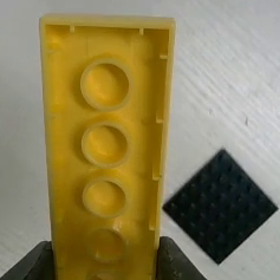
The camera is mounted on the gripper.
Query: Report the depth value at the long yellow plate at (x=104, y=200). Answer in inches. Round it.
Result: Roughly 5 in.
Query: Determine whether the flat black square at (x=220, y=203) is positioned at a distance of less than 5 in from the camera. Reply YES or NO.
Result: NO
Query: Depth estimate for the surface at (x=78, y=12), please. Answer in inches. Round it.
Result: Maybe 10 in.
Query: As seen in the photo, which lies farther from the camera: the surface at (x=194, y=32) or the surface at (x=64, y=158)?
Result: It would be the surface at (x=194, y=32).
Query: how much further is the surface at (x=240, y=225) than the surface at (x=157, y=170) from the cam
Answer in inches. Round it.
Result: 6 in behind.
